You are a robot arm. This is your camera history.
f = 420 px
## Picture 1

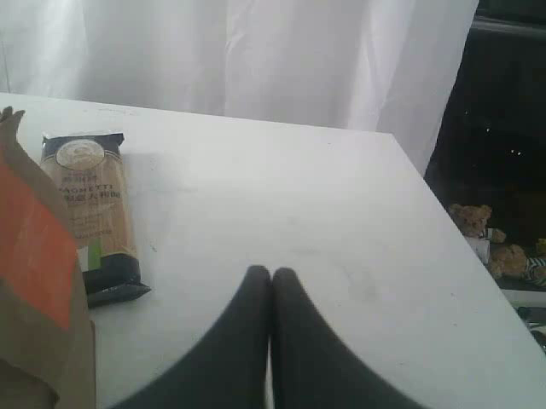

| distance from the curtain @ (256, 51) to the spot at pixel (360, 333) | 557 mm |
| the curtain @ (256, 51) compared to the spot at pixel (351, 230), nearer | the spot at pixel (351, 230) |
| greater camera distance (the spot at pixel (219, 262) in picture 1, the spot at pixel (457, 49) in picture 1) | the spot at pixel (457, 49) in picture 1 |
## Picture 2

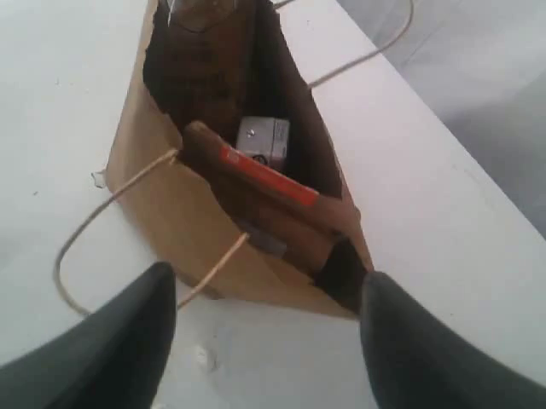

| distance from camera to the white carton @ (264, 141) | 348 mm |
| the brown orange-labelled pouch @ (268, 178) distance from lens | 258 mm |
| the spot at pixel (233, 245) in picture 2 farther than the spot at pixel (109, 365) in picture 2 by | 187 mm |
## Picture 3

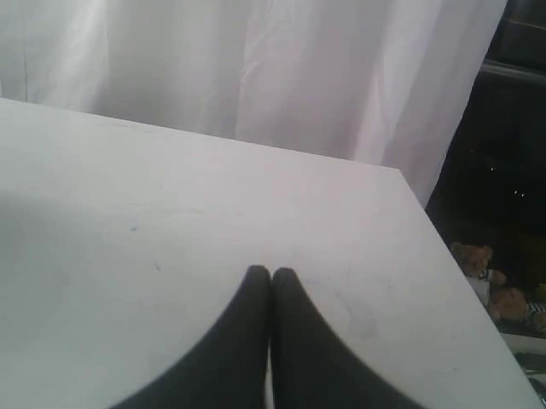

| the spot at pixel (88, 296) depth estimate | 363 mm |
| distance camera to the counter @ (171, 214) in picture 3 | 497 mm |
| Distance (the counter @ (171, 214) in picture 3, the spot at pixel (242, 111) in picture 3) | 341 mm |
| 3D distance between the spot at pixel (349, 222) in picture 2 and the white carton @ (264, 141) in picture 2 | 118 mm |
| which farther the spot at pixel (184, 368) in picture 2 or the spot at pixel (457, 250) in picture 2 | the spot at pixel (457, 250) in picture 2 |
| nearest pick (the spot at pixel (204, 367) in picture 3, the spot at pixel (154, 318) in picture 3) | the spot at pixel (204, 367) in picture 3 |
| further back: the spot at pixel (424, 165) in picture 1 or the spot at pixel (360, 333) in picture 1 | the spot at pixel (424, 165) in picture 1 |
